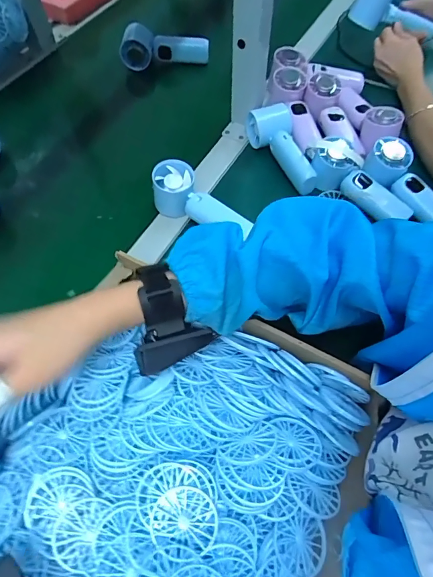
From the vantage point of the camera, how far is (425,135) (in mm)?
555

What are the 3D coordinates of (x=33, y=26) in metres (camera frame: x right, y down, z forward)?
(-0.330, -0.472, 0.709)

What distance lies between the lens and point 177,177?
515mm

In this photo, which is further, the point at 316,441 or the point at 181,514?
the point at 316,441

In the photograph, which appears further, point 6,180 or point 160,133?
point 160,133

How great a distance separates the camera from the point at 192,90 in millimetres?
792

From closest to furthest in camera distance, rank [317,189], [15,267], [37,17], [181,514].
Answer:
1. [181,514]
2. [317,189]
3. [15,267]
4. [37,17]

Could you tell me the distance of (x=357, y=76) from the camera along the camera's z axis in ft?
2.18

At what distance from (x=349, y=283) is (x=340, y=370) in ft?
0.28

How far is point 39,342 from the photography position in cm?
28.9

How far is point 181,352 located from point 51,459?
142mm

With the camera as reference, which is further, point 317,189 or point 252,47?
point 252,47

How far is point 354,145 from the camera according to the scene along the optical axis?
1.788 ft

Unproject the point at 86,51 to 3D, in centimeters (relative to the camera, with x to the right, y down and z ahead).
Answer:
(-30.9, -56.0, 92.9)

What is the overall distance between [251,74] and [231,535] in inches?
35.47

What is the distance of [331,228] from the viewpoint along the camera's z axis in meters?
0.35

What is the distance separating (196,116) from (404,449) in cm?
78.7

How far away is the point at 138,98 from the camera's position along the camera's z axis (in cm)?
81.5

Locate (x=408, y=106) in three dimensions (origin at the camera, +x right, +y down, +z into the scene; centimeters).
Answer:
(34.4, -32.5, 69.2)

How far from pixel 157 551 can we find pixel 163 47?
75.8 centimetres

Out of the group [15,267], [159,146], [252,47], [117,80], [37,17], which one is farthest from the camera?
[117,80]

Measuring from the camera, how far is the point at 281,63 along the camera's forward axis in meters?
0.64

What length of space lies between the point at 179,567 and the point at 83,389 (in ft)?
0.55
